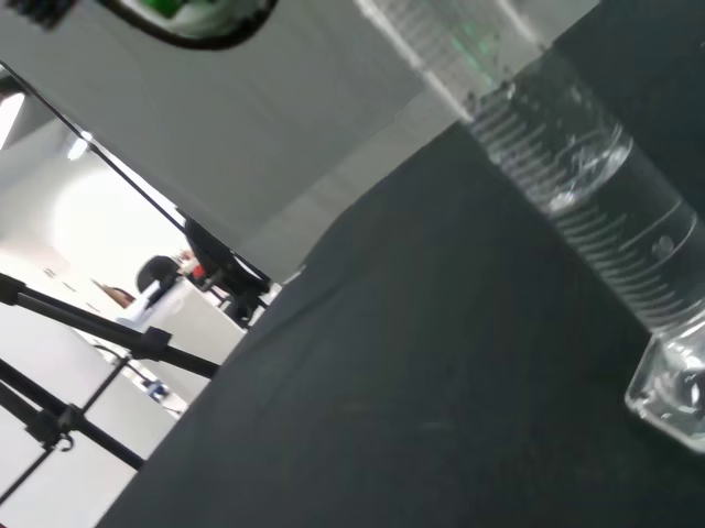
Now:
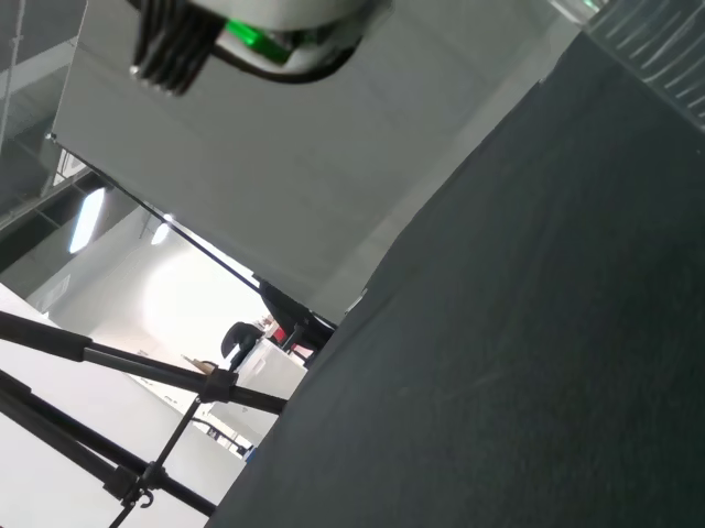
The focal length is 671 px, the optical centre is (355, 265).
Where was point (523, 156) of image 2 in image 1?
[475, 185]
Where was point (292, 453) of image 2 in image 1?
[231, 432]
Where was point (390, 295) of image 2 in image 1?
[334, 287]
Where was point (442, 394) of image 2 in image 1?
[392, 425]
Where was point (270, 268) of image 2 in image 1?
[199, 208]
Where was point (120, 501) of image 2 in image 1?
[41, 443]
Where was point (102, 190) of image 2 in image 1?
[21, 96]
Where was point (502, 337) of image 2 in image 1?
[451, 388]
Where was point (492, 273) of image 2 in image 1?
[443, 312]
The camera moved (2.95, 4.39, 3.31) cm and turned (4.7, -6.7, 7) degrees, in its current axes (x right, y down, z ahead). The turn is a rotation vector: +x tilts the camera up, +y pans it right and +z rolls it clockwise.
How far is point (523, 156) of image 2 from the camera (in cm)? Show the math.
Match in image 1: (475, 185)
Lens distortion: small
Corrected for the turn = (475, 185) rotated by (-4.7, 6.7, -7) degrees = (549, 220)
Shift in y = 220 − 156 = 64 px
Pixels from centre = 220 − 265 = -45 px
Depth = (focal length × move down − pixels from centre × move ahead) / shift = (671 × 4.39 − (-45) × 3.31) / 64 = (2945.69 − (-148.95)) / 64 = 3094.64 / 64 = 48.4 cm
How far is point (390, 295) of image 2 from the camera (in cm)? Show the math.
Match in image 1: (334, 287)
Lens distortion: small
Corrected for the turn = (334, 287) rotated by (-4.7, 6.7, -7) degrees = (419, 340)
Shift in y = 340 − 295 = 45 px
Pixels from centre = 340 − 265 = 75 px
Depth = (focal length × move down − pixels from centre × move ahead) / shift = (671 × 4.39 − 75 × 3.31) / 45 = (2945.69 − 248.25) / 45 = 2697.44 / 45 = 59.9 cm
